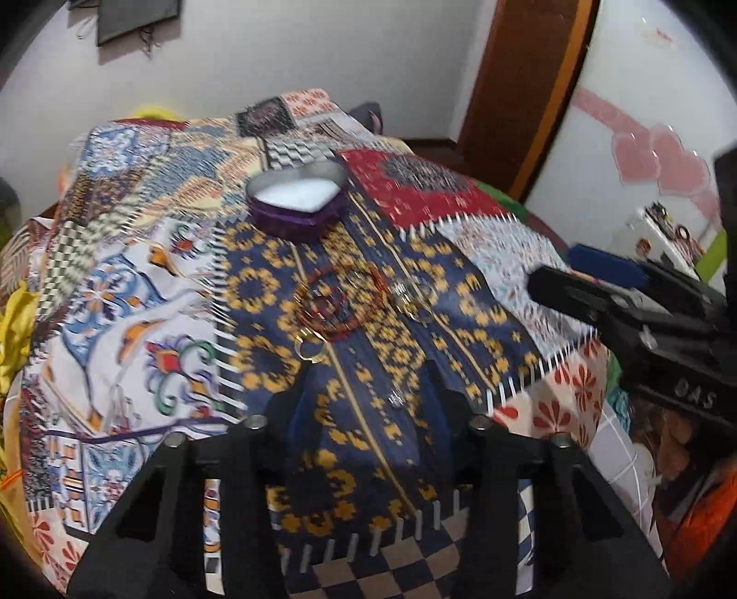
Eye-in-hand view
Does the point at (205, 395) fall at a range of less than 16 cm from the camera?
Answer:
Yes.
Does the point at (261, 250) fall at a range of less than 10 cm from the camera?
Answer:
No.
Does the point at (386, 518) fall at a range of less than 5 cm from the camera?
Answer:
No.
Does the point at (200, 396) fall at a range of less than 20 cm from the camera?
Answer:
Yes.
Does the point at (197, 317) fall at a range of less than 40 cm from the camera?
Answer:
Yes.
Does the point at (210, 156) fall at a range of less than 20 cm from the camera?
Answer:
No.
